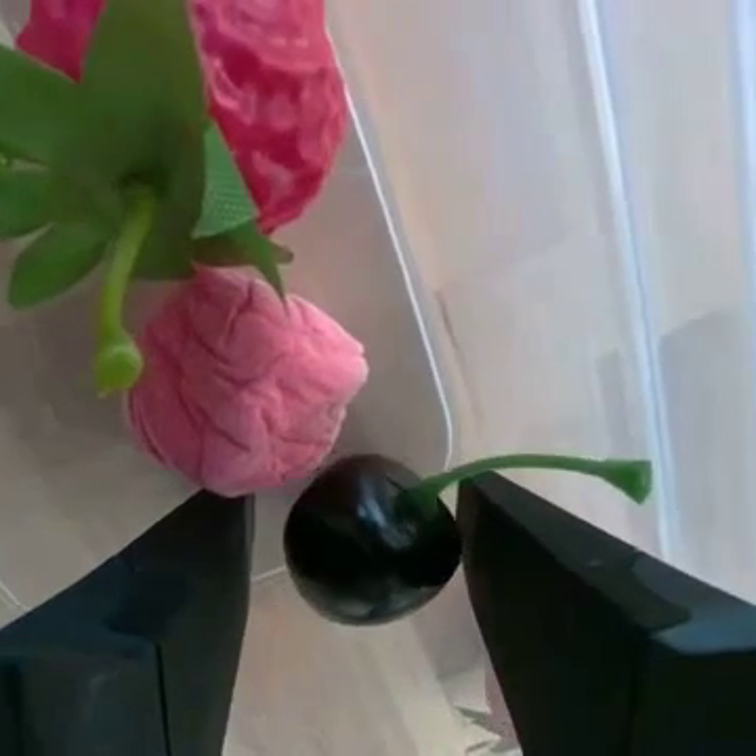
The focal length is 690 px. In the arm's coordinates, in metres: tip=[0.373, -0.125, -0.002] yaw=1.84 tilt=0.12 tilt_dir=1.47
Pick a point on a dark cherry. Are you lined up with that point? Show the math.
Dark cherry: pixel (370, 544)
Spot straight below the gripper: (365, 497)
Error right in the image ≈ -0.001 m
Error up in the image ≈ -0.001 m
Image right, in the arm's axes = (cos(yaw), sin(yaw)) = (cos(1.84), sin(1.84)) = (-0.266, 0.964)
Image up, in the arm's axes = (-sin(yaw), cos(yaw)) = (-0.964, -0.266)
Move = error right × image right + error up × image up = -0.001 × (-0.266, 0.964) + (-0.001) × (-0.964, -0.266) = (0.001, -0.001) m
New position = tip + move = (0.373, -0.125) + (0.001, -0.001) = (0.374, -0.126) m
Distance to move = √(0.001² + (-0.001)²) = 0.001 m
Lined up (within 0.02 m)? 0.001 < 0.02, so yes
